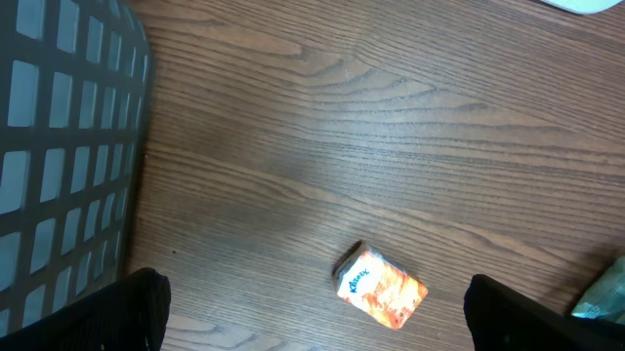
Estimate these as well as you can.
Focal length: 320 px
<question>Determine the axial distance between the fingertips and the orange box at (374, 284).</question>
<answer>roughly 0.149 m</answer>
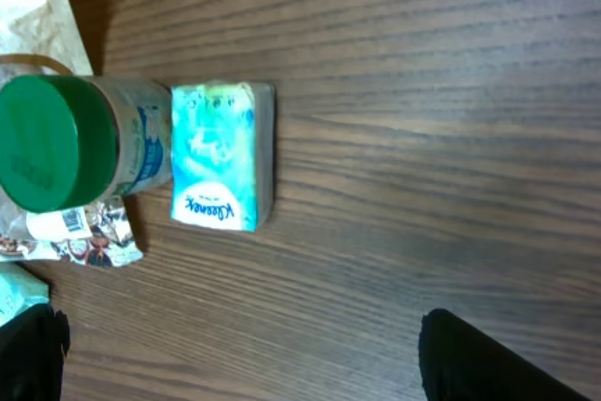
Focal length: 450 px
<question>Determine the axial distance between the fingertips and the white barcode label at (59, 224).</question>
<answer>roughly 0.177 m</answer>
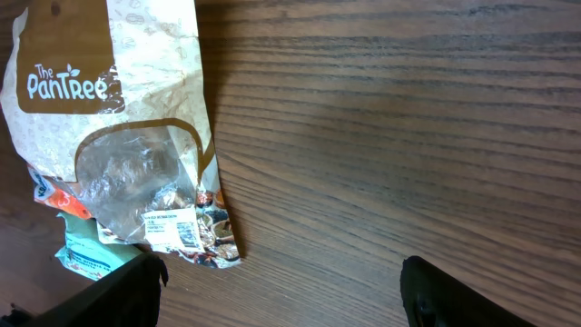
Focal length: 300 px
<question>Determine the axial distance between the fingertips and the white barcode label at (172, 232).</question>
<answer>roughly 0.119 m</answer>
